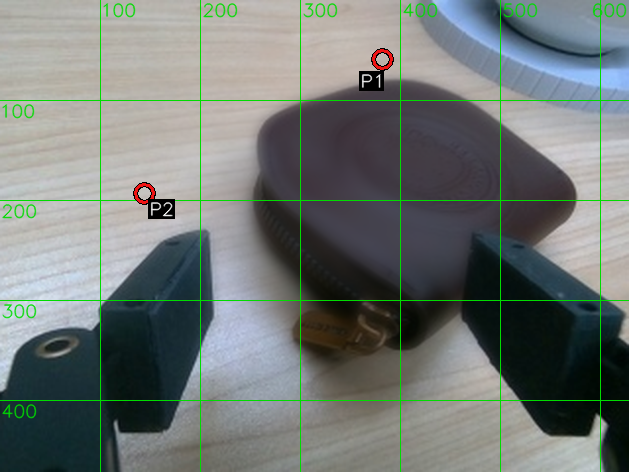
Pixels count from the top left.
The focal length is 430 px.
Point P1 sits 24.1 cm from the camera.
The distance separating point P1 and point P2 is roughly 15.8 cm.
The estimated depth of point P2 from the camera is 15.2 cm.
